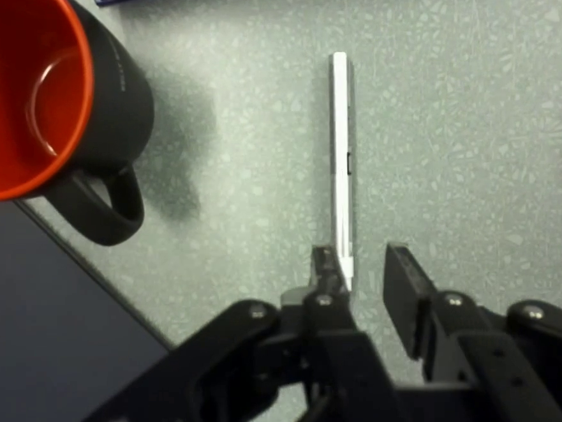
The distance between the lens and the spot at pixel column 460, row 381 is 10.1 centimeters.
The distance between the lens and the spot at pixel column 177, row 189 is 24.9 centimeters.
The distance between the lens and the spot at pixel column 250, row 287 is 24.8 centimeters.
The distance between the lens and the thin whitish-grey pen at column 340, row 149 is 23.5 centimeters.
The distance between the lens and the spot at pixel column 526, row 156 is 23.0 centimeters.
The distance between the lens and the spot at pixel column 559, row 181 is 22.9 centimeters.
